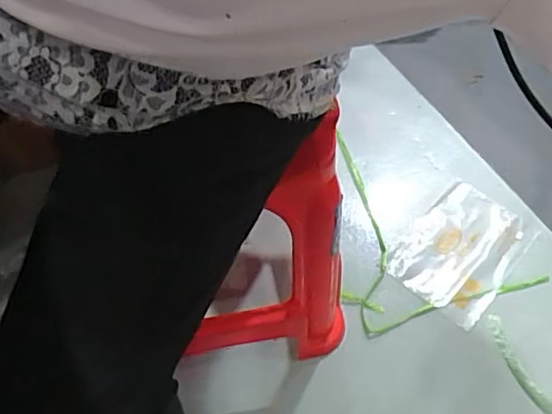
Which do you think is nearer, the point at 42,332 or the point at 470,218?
the point at 42,332

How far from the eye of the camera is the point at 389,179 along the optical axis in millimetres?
1185

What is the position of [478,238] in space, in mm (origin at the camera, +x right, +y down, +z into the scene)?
(404, 63, 1081)

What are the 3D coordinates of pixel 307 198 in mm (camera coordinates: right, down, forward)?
(39, -11, 670)

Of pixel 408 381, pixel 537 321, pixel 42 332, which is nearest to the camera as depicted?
pixel 42 332

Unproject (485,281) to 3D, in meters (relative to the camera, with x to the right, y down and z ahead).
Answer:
(0.397, 0.141, 1.021)

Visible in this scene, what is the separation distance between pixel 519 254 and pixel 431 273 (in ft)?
0.650

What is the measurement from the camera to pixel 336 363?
0.934 metres

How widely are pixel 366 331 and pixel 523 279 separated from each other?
0.351m

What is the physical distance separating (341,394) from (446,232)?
1.302ft

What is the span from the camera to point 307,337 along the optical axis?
0.880 metres

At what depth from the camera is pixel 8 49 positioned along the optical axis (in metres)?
0.382

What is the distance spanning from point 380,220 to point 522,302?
31.6 centimetres

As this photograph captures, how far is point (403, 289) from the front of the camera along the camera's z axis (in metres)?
1.021

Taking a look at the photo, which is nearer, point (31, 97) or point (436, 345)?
point (31, 97)

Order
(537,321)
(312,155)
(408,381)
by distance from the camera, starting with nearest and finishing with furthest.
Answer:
(312,155)
(408,381)
(537,321)

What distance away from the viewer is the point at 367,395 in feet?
2.986

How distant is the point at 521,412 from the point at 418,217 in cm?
40.6

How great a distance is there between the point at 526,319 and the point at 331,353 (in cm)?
38.9

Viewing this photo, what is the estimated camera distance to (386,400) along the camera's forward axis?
2.982ft

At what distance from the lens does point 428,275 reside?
1041 mm

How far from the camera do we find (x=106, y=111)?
0.411 m

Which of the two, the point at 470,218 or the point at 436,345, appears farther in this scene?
the point at 470,218
